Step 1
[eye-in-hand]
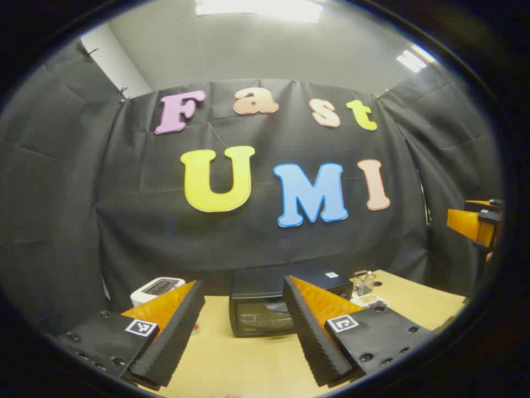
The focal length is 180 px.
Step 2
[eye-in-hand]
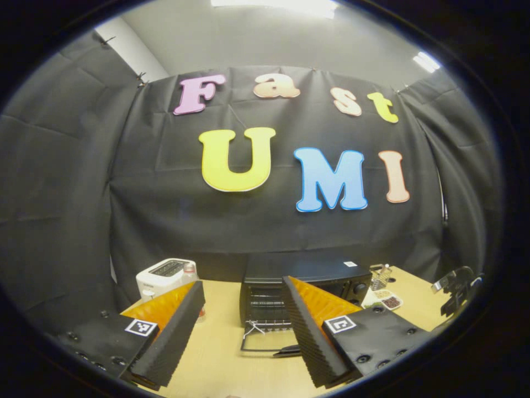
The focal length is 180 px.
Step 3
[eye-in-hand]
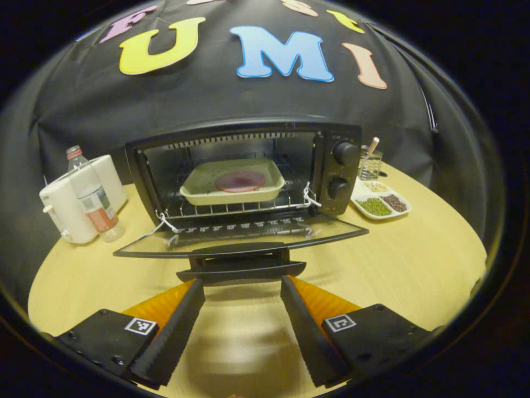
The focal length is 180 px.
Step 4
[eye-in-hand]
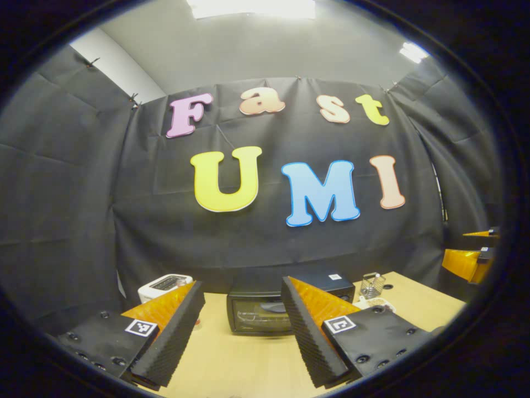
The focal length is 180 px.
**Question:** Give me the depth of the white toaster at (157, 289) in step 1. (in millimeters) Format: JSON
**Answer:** {"value_mm": 431}

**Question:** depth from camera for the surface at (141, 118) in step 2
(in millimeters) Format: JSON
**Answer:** {"value_mm": 764}

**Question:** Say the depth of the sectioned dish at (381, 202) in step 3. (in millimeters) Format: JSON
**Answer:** {"value_mm": 355}

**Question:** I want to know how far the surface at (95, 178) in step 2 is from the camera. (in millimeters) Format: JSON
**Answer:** {"value_mm": 533}

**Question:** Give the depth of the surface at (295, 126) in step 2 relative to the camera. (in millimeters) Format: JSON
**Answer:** {"value_mm": 815}

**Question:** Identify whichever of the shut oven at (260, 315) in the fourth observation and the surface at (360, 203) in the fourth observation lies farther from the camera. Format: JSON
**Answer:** {"value": "surface at (360, 203) in the fourth observation"}

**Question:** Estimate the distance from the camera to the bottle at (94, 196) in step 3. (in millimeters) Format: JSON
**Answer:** {"value_mm": 215}

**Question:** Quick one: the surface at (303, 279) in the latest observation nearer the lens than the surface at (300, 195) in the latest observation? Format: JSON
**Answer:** {"value": true}

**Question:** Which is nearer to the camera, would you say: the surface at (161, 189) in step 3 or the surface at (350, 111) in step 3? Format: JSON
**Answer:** {"value": "surface at (161, 189) in step 3"}

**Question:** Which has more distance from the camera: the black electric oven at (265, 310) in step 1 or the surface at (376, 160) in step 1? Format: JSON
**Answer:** {"value": "surface at (376, 160) in step 1"}

